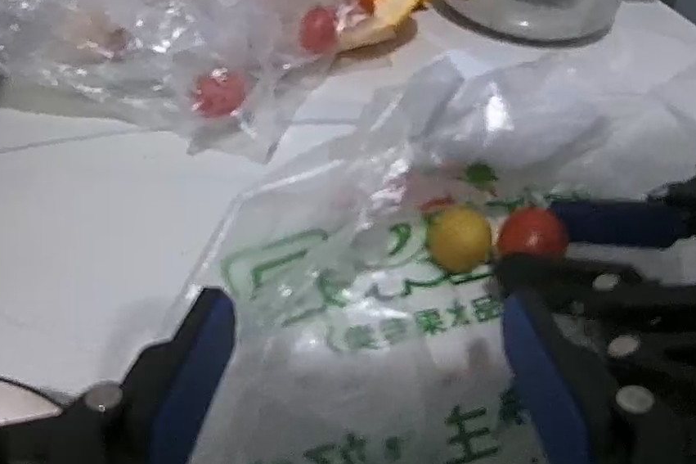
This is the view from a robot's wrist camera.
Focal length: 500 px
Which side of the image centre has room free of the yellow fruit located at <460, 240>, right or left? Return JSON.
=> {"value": "left"}
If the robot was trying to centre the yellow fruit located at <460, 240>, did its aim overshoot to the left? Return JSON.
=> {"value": "yes"}
